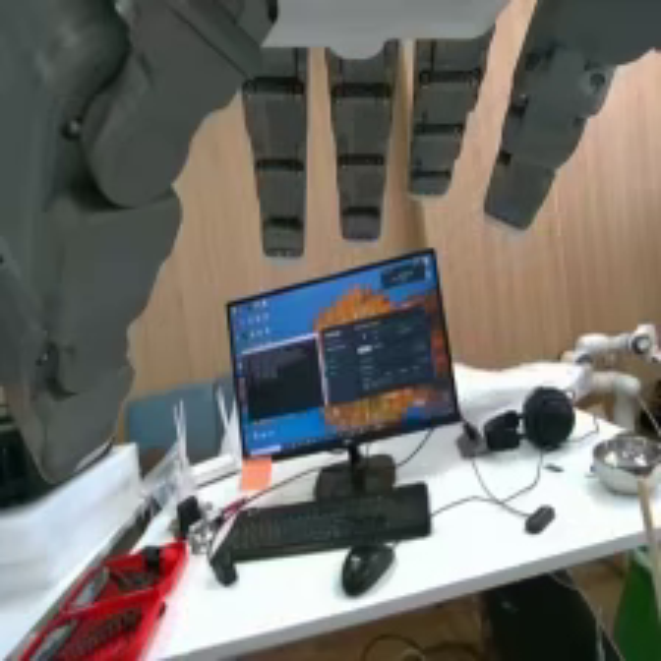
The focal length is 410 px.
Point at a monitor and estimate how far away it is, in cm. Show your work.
Location: (355, 355)
Endpoints: (237, 383), (447, 335)
Span in pixels = sqrt((447 - 237)^2 + (383 - 335)^2) = 215 px
True span: about 53.8 cm
Distance = focal length * true span / span in pixels = 410 * 53.8 / 215 = 102.6 cm
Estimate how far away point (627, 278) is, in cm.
266.0
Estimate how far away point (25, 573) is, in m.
0.883
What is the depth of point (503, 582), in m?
0.631
